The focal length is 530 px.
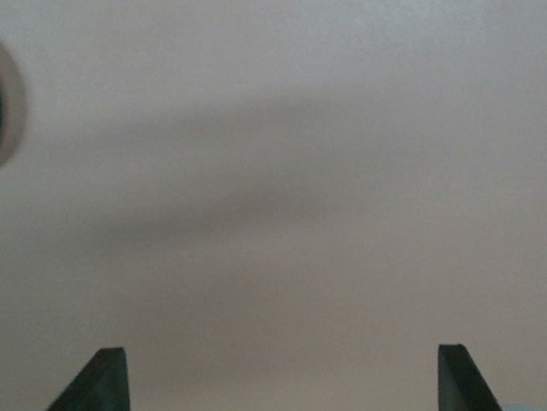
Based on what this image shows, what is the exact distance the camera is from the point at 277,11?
54.6cm

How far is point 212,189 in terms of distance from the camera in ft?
2.018

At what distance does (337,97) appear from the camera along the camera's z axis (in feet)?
1.862

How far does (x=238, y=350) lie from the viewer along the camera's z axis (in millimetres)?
674

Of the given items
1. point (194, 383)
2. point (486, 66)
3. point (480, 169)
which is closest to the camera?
point (486, 66)

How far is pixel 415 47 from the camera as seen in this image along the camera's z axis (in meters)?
0.542

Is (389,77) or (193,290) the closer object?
(389,77)

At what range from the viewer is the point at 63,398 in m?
0.128

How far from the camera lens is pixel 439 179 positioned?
0.583 meters

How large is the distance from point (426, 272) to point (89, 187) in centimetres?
40.5

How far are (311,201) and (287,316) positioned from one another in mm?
148

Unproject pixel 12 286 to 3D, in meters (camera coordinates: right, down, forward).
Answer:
(-0.316, 0.096, 0.680)

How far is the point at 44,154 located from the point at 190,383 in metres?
0.330

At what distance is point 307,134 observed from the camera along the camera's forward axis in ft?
1.915

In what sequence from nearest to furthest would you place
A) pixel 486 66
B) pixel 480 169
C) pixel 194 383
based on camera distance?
pixel 486 66 → pixel 480 169 → pixel 194 383

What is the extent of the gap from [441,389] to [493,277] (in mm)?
513

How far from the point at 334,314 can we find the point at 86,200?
12.71 inches

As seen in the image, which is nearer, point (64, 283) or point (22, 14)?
point (22, 14)

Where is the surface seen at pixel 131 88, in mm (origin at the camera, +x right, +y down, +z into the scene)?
(-156, -130, 589)

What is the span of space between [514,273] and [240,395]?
14.59 inches

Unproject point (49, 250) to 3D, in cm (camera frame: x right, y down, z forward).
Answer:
(-26.6, 5.2, 66.1)

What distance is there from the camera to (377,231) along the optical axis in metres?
0.610

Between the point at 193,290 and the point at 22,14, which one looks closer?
the point at 22,14
